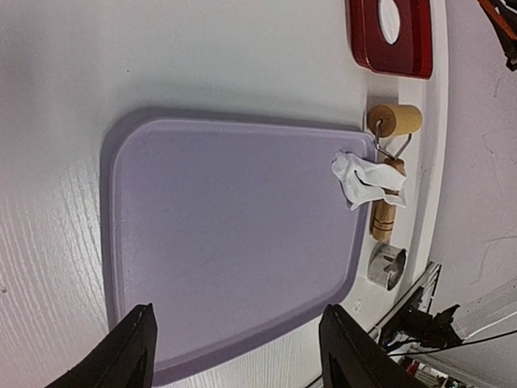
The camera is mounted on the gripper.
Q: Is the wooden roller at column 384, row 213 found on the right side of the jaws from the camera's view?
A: yep
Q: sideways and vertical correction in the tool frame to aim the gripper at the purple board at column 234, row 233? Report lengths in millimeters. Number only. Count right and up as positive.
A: [-7, -81]
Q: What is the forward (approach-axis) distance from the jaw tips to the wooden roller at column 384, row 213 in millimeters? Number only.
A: 264
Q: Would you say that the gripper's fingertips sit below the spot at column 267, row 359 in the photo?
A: nope
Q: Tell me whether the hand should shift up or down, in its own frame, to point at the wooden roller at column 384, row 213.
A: down
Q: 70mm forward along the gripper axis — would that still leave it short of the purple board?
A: yep
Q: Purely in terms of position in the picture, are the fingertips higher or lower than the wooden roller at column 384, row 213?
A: lower
